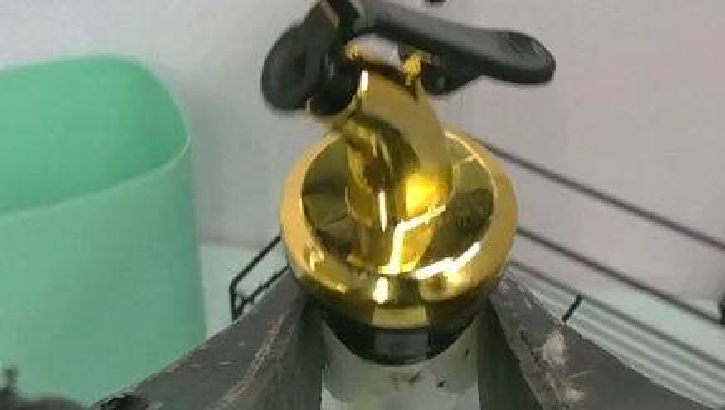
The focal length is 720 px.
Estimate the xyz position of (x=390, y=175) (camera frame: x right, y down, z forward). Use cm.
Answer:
(0.4, -0.4, 9.5)

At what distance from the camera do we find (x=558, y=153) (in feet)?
2.354

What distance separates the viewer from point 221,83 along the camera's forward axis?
714mm

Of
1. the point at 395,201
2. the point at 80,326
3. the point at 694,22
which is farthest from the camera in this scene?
the point at 694,22

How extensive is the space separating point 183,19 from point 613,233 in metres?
0.498

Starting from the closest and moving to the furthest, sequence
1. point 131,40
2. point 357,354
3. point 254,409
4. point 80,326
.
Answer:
1. point 254,409
2. point 357,354
3. point 80,326
4. point 131,40

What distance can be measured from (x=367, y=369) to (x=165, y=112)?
526 mm

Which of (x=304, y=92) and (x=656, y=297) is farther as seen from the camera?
(x=656, y=297)

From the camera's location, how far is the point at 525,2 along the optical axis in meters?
0.621

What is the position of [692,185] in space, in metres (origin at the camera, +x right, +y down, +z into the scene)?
(0.343, -0.021, 0.720)

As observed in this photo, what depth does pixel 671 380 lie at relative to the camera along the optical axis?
0.693m

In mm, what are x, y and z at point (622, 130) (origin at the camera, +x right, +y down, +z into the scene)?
(258, -74, 690)

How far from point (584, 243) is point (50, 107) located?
0.559 meters

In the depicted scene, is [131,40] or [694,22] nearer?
[694,22]

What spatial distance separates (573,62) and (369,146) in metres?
0.607

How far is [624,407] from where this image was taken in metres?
0.071

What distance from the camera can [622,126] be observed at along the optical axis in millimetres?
688

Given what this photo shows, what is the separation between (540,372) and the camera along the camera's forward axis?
86 millimetres

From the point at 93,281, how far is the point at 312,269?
1.530ft

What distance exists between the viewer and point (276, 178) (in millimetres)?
780

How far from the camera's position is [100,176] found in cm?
70.6

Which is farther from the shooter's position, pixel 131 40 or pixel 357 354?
pixel 131 40

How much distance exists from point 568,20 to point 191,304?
415mm
